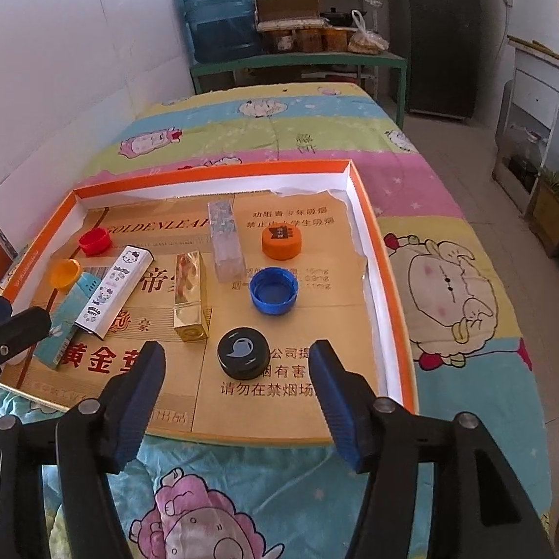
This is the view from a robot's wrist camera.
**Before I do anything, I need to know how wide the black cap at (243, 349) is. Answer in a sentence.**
Edge to edge, the black cap at (243, 349) spans 2.9 cm.

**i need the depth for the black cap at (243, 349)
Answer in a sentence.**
Seen from the camera, the black cap at (243, 349) lies at a depth of 16.4 cm.

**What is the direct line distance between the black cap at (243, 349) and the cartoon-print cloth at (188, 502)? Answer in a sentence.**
A string stretched from the black cap at (243, 349) to the cartoon-print cloth at (188, 502) would measure 9.2 cm.

